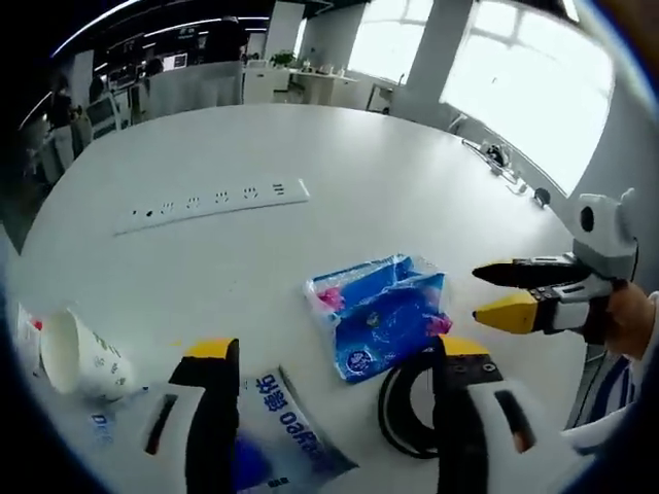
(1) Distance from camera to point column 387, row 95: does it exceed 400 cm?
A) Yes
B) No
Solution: B)
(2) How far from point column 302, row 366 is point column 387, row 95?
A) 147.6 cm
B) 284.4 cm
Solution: B)
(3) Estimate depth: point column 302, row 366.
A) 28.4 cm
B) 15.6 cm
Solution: B)
